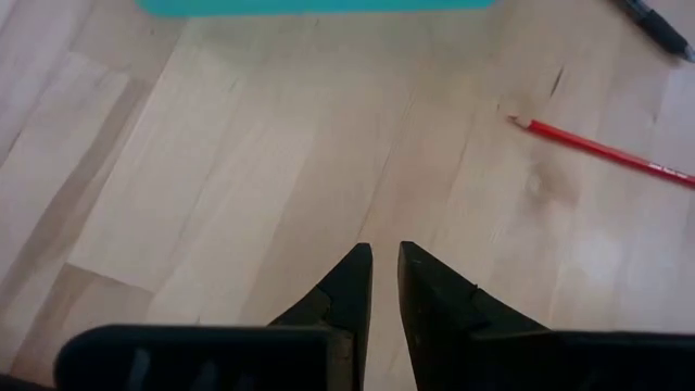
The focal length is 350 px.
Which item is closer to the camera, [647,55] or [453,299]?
[453,299]

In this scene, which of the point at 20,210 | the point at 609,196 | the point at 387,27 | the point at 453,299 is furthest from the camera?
the point at 609,196

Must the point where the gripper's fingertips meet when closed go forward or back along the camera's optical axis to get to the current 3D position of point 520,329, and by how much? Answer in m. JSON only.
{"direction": "back", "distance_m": 0.052}

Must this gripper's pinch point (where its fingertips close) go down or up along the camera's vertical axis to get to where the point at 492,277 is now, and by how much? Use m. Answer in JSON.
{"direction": "down", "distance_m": 0.034}

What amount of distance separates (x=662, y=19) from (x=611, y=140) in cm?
11.1

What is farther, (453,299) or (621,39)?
(621,39)

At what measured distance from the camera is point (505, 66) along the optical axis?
0.250m

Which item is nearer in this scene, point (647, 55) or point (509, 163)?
point (509, 163)

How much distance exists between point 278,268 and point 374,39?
0.160 meters

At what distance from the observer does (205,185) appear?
0.670 feet

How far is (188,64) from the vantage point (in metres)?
0.207

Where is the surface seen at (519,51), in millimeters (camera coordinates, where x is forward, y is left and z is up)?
(253, -123, 107)

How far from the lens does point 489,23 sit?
25.0cm

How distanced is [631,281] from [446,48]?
217mm

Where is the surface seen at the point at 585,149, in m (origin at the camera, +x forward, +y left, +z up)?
(0.257, -0.174, 0.037)

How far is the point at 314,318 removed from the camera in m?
0.062

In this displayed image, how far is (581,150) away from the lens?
0.841ft

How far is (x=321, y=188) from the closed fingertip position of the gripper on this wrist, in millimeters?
114

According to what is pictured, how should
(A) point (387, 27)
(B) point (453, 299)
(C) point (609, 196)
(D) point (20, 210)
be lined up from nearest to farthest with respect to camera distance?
(B) point (453, 299)
(D) point (20, 210)
(A) point (387, 27)
(C) point (609, 196)

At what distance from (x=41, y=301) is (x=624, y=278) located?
14.67 inches

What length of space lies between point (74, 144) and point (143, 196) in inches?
1.83

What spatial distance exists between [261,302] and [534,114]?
0.226 metres

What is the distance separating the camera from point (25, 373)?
0.182m

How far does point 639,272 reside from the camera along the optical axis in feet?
0.844

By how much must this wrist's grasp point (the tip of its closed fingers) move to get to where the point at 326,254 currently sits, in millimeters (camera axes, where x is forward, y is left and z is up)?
(105, 25, -15)

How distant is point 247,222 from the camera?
0.207 meters

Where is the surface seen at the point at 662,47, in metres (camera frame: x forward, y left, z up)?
(0.280, -0.251, 0.122)
